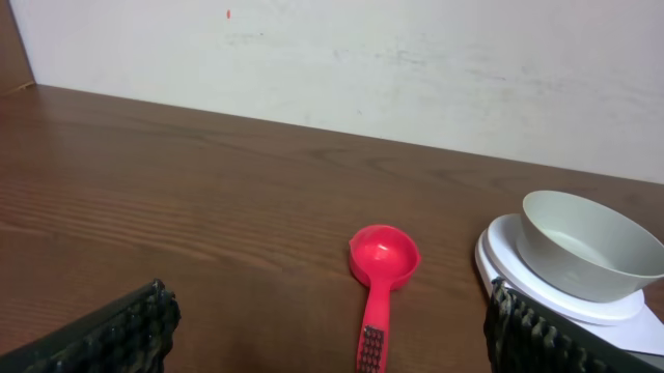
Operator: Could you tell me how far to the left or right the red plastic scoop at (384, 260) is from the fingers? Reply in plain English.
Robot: 0.049 m right, approximately.
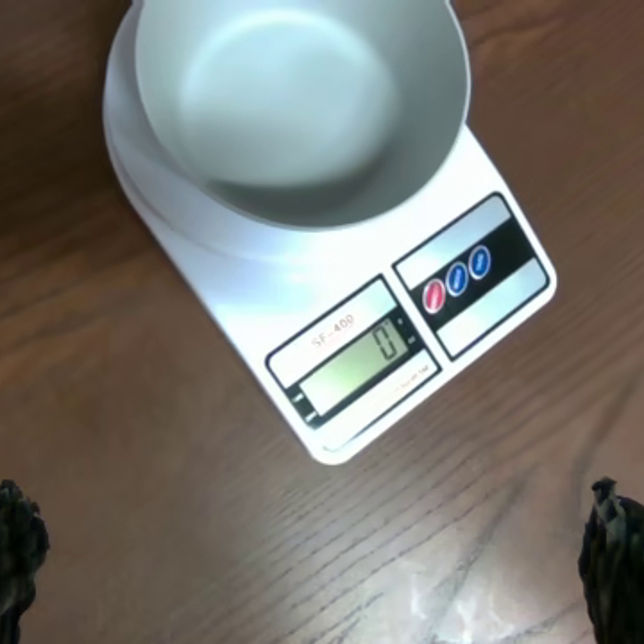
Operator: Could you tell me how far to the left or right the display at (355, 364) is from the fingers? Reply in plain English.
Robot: 0.017 m right, approximately.
